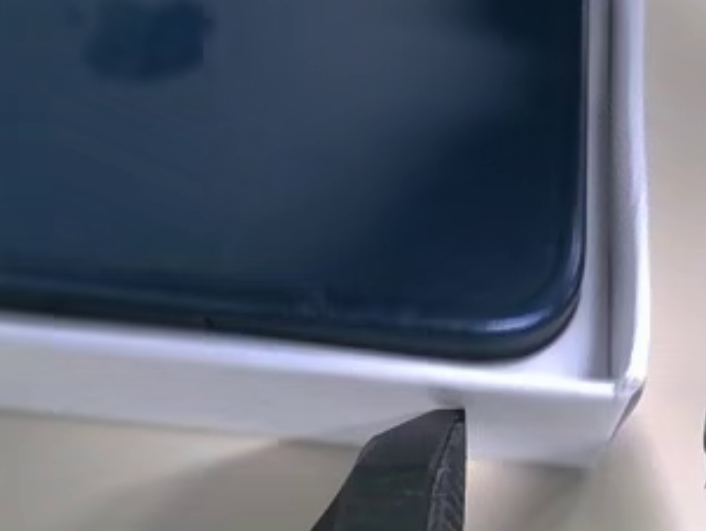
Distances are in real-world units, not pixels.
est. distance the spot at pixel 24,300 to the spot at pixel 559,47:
74 mm
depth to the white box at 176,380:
102 mm
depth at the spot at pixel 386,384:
96 mm
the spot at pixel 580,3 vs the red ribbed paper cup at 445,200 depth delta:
Red ribbed paper cup not visible
